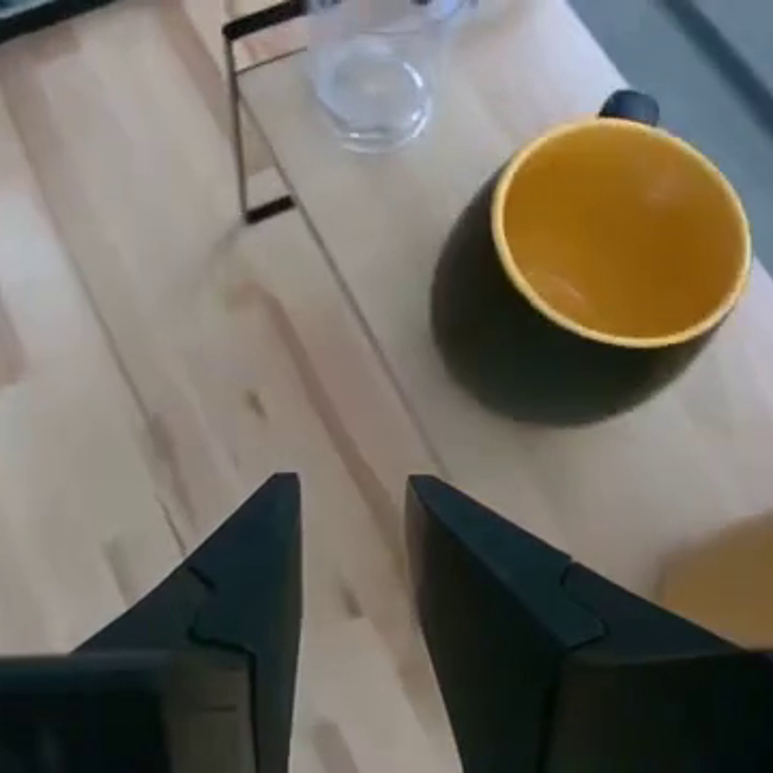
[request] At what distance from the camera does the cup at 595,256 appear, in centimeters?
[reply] 28.6 cm
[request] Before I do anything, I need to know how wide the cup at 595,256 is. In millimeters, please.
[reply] 118 mm
